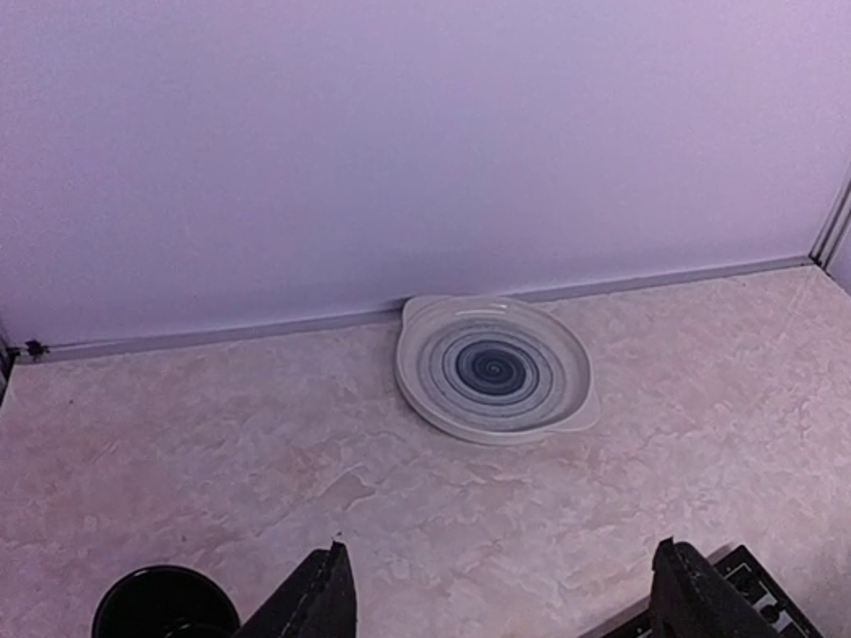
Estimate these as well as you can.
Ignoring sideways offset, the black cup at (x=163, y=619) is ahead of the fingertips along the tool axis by 9.6 cm.
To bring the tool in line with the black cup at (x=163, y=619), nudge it left.
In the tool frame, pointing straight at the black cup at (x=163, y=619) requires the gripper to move down.
